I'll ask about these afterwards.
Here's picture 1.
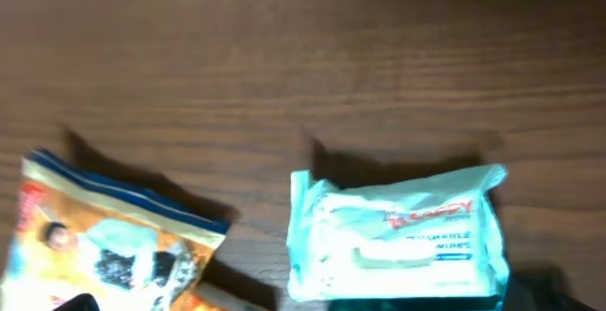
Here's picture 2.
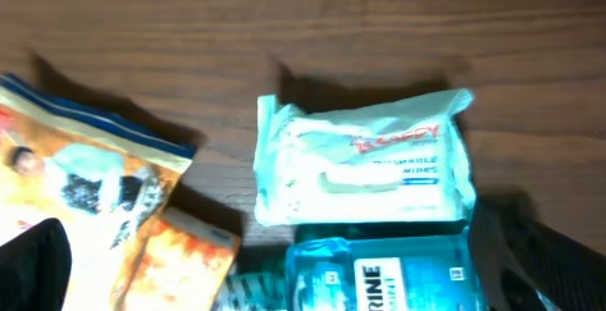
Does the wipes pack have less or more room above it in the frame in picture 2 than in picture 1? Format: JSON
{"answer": "less"}
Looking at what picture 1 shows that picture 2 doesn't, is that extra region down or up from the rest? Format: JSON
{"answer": "up"}
